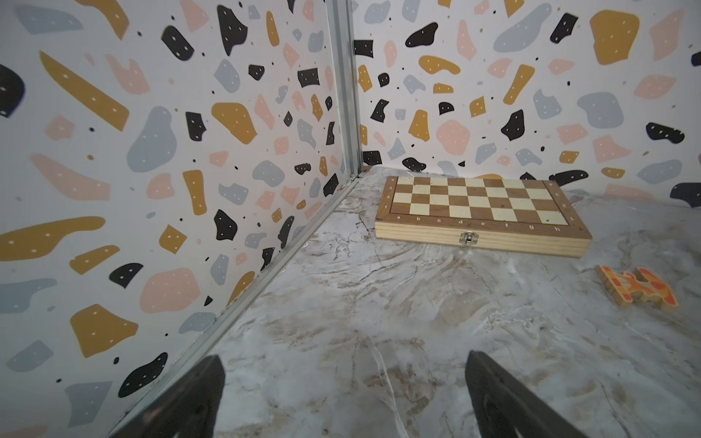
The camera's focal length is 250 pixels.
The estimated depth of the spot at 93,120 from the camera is 204 mm.
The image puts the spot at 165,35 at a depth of 234 mm.
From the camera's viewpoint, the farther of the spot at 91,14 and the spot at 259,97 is the spot at 259,97.
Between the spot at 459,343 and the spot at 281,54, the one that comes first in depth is the spot at 459,343.
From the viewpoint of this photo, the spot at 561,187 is 413 mm away.
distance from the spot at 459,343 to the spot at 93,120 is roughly 367 mm
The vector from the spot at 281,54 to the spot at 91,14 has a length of 205 mm.
